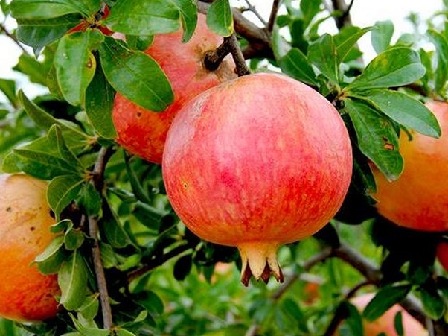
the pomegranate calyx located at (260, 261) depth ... 497 mm
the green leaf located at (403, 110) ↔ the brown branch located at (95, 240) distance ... 192 mm
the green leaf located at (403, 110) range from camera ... 544 mm
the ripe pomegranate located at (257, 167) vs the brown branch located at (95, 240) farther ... the brown branch
